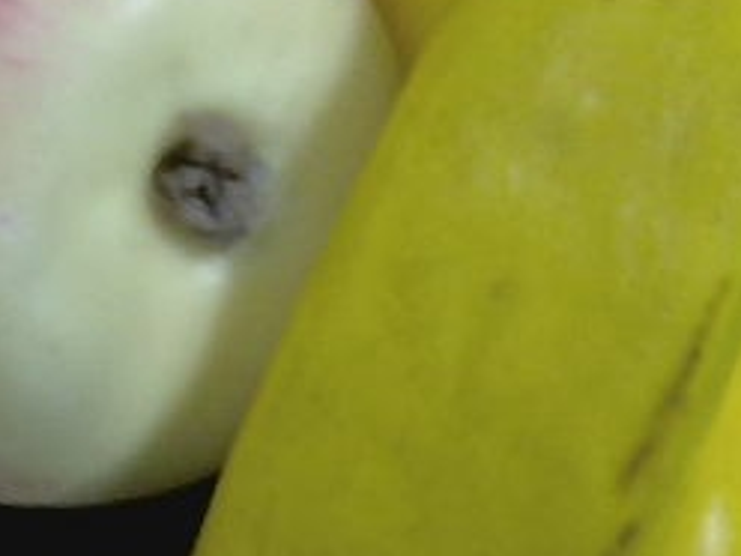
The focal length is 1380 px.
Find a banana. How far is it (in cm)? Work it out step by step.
Location: (506, 354)
Edge pixels: (353, 193), (729, 369)
Size in pixels = √((729 - 353)² + (369 - 193)²) = 415 px
Real size ≈ 3.6 cm
Distance from the camera = focal length × real size / size in pixels = 1380 × 3.6 / 415 = 12.0 cm
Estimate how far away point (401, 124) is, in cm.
12.8
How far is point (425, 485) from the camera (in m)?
0.118
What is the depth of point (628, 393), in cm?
11.6
